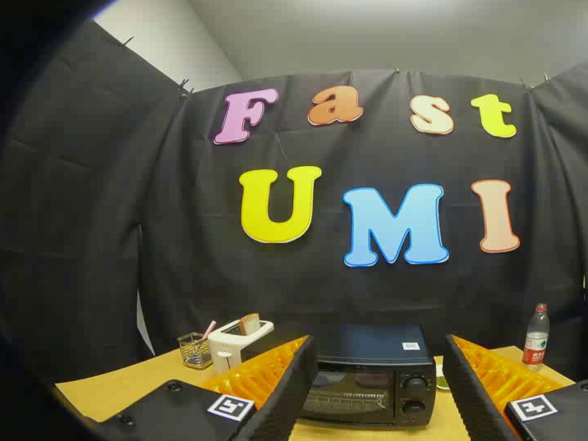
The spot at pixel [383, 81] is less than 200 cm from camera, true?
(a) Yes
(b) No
a
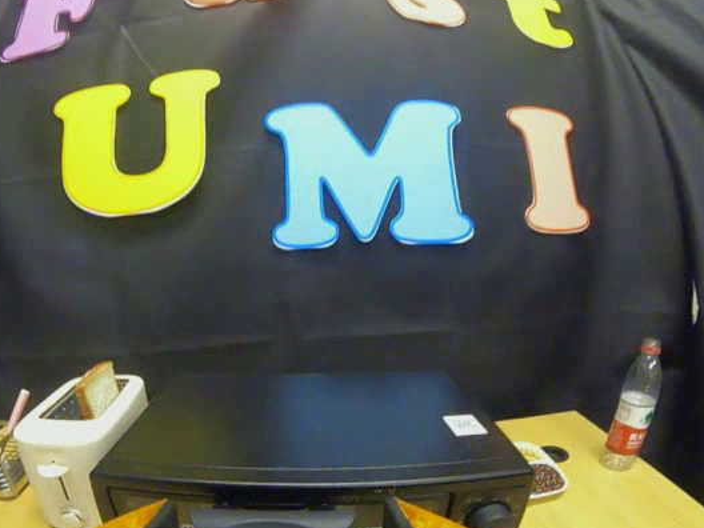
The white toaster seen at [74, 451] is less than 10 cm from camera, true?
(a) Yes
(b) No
b
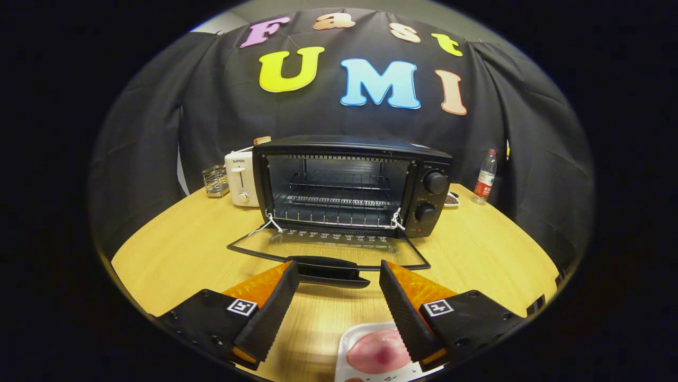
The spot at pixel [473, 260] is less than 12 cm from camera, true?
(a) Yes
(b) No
b
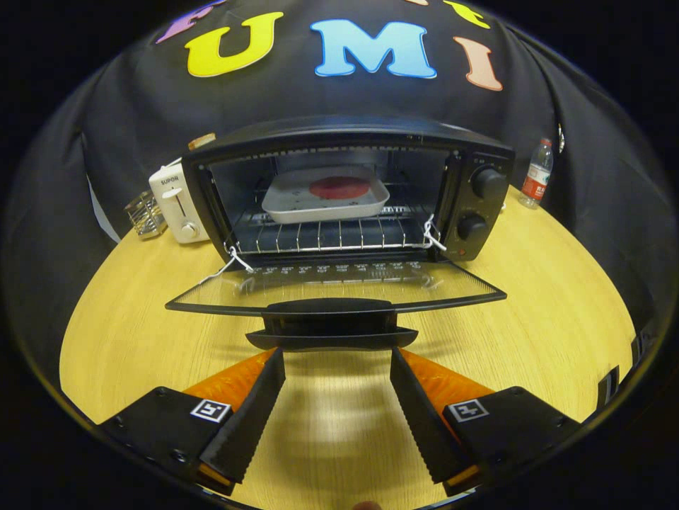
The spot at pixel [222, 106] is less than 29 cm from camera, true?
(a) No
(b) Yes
a
